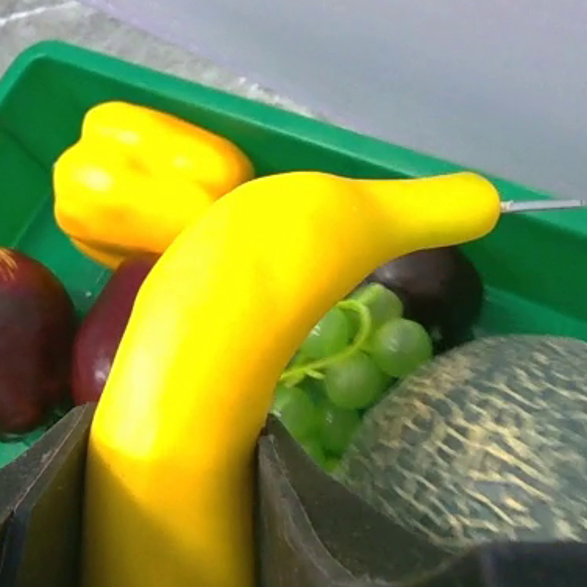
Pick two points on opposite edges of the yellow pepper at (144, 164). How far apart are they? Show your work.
True span: about 7.1 cm
Endpoints: (64, 232), (192, 125)
Span in the image = sqrt((192 - 64)^2 + (232 - 125)^2) = 167 px
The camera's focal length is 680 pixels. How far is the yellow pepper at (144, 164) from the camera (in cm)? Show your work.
Depth = focal length * true span / span in the image = 680 * 7.1 / 167 = 28.9 cm
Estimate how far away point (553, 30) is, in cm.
21.3
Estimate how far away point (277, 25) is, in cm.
31.6
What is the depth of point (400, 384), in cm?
18.8
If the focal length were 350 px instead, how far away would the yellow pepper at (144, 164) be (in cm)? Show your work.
Depth = focal length * true span / span in the image = 350 * 7.1 / 167 = 14.9 cm
